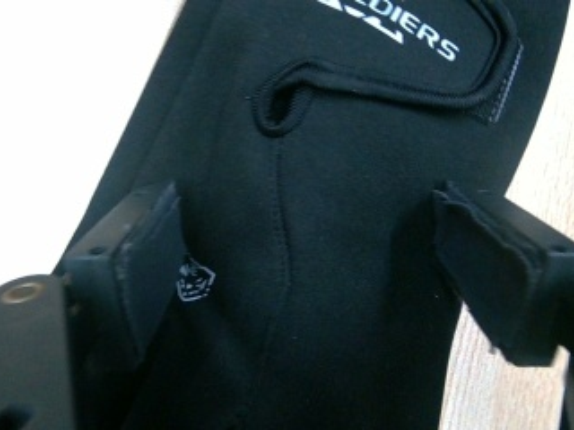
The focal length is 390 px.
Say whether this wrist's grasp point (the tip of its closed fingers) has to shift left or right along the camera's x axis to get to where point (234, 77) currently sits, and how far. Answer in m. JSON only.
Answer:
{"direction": "left", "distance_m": 0.022}

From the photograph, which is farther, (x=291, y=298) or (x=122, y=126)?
(x=122, y=126)

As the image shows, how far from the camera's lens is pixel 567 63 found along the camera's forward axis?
5.11 inches

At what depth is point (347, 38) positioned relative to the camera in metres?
0.094

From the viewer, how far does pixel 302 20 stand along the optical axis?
9.5 centimetres

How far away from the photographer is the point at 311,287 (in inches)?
3.54

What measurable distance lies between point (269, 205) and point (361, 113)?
0.102 ft

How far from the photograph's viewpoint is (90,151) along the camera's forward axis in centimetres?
10.9

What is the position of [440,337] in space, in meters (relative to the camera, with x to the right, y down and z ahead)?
(0.040, 0.032, 0.101)

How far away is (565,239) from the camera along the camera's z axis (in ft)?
0.214

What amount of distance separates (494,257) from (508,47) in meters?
0.062

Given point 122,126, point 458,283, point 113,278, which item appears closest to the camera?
point 113,278

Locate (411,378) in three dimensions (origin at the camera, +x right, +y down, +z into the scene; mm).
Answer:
(32, 42, 98)

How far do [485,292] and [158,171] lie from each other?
77 millimetres

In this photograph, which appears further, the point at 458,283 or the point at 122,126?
the point at 122,126

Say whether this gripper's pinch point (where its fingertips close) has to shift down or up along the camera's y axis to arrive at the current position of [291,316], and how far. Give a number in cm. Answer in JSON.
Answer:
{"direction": "down", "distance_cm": 2.1}

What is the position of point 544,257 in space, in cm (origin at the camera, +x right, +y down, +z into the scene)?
(4.0, 0.7, 6.1)

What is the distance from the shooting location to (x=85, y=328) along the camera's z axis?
0.061 m

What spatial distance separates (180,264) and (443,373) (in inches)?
3.16

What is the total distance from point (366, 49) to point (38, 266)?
0.334 feet

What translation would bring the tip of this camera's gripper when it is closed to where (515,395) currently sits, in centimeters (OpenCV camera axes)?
(5.9, 5.1, 0.3)

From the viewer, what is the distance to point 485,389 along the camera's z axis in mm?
114

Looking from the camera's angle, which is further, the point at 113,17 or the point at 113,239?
the point at 113,17

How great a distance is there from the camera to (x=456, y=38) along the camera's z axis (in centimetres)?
9.9

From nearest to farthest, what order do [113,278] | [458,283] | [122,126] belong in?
1. [113,278]
2. [458,283]
3. [122,126]

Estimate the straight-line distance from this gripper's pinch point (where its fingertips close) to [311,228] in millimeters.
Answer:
22

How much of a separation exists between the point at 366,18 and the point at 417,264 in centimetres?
6.2
